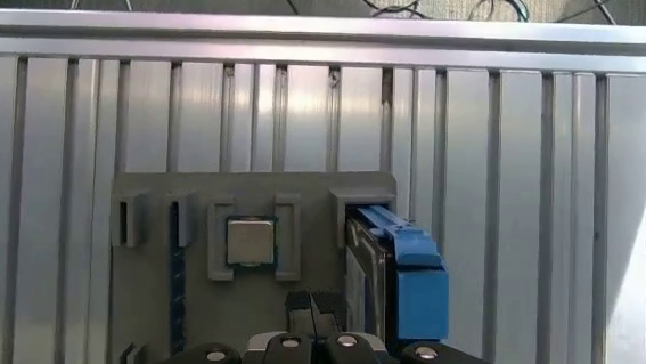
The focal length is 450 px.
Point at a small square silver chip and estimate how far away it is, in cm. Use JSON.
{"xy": [252, 237], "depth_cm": 31.6}
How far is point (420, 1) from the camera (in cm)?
118.5
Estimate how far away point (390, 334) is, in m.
0.179
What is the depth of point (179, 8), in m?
1.197
